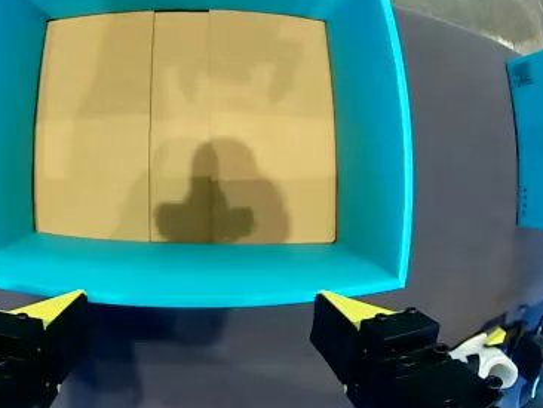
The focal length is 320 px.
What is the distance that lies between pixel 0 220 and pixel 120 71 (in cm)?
21.0

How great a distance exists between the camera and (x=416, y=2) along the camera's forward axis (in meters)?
1.230

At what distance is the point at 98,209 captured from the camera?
306mm

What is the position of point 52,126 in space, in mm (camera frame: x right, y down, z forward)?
(-246, -86, 285)

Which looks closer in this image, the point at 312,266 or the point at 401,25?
the point at 312,266

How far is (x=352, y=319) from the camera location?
84mm

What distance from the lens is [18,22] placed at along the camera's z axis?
0.207 metres

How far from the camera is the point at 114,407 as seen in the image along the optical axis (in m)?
0.332

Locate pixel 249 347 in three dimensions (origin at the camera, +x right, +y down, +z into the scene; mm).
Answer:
(-20, 180, 363)

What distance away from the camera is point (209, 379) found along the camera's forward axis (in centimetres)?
35.6

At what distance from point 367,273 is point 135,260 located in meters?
0.203

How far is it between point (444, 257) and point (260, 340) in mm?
291

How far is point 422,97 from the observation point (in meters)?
0.391

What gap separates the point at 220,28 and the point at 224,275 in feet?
0.883

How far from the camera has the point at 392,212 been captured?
0.251 metres

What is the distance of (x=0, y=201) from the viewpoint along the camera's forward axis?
0.720 ft

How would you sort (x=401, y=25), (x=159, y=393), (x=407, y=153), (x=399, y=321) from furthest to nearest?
(x=401, y=25)
(x=159, y=393)
(x=407, y=153)
(x=399, y=321)

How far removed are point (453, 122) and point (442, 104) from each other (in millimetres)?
32

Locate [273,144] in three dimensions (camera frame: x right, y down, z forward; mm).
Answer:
(3, -65, 342)

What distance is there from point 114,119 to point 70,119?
5.5cm

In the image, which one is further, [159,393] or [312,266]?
[159,393]

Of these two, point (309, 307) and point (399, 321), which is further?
point (309, 307)

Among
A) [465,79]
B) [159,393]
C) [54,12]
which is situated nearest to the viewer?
[54,12]
